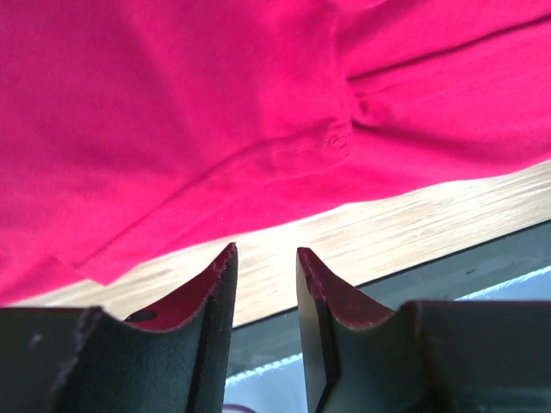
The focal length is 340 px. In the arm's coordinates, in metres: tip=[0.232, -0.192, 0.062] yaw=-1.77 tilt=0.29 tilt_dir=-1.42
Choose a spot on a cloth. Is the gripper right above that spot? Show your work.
Cloth: at (167, 125)
Spot straight below the gripper: (246, 185)
Gap right in the image ≈ -0.032 m
Gap up in the image ≈ 0.042 m
Image right, in the arm's axes = (cos(yaw), sin(yaw)) = (cos(-1.77), sin(-1.77)) = (-0.198, -0.980)
Image up, in the arm's axes = (-sin(yaw), cos(yaw)) = (0.980, -0.198)
Move = gap right × image right + gap up × image up = -0.032 × (-0.198, -0.980) + 0.042 × (0.980, -0.198) = (0.047, 0.023) m
New position = tip + move = (0.232, -0.192) + (0.047, 0.023) = (0.279, -0.169) m
Distance to move = √(0.047² + 0.023²) = 0.052 m
Lined up (within 0.02 m)? 0.052 ≥ 0.02, so no
